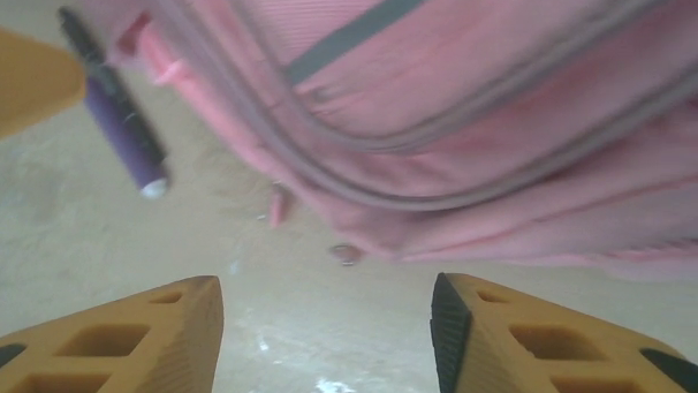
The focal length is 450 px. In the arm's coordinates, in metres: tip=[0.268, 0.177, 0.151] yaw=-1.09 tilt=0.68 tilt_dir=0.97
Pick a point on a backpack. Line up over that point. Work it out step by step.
Backpack: pixel (446, 47)
Spot straight below the gripper: (414, 253)
Offset right in the picture ≈ 0.016 m
Offset up in the picture ≈ 0.073 m
Picture right, in the arm's axes = (cos(yaw), sin(yaw)) = (cos(-1.09), sin(-1.09)) = (0.462, -0.887)
Picture up, in the arm's axes = (-sin(yaw), cos(yaw)) = (0.887, 0.462)
Move = offset right × picture right + offset up × picture up = 0.016 × (0.462, -0.887) + 0.073 × (0.887, 0.462) = (0.072, 0.020) m
New position = tip + move = (0.268, 0.177) + (0.072, 0.020) = (0.340, 0.197) m
Distance to move = √(0.072² + 0.020²) = 0.075 m
Lined up already (within 0.02 m)? 0.075 ≥ 0.02, so no
